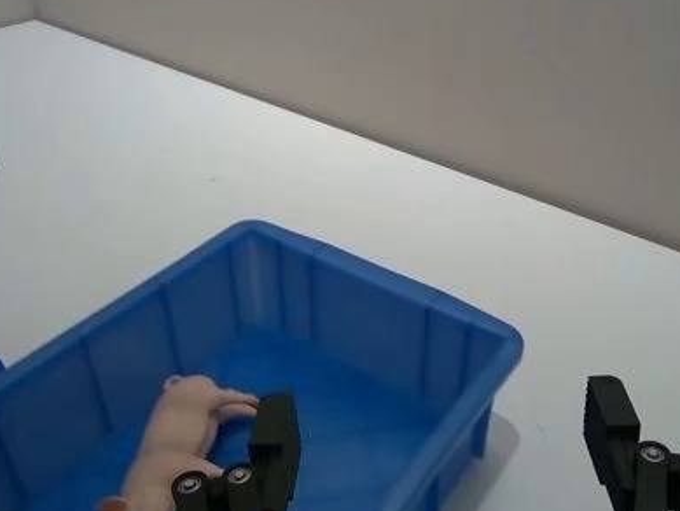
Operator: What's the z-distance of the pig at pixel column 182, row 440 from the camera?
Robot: 332 mm
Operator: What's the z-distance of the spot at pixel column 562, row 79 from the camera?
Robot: 505 mm
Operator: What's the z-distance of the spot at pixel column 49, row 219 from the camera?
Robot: 538 mm
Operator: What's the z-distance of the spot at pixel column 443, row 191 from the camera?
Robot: 572 mm
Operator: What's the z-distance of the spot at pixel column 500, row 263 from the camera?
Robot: 490 mm
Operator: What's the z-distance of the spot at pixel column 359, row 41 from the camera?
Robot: 607 mm
